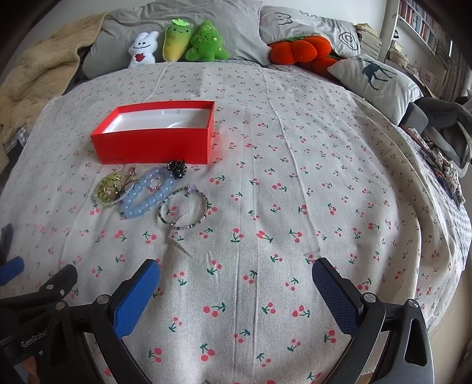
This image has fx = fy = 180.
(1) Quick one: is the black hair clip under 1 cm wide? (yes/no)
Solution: no
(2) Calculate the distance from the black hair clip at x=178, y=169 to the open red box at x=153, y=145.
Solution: Roughly 4.8 cm.
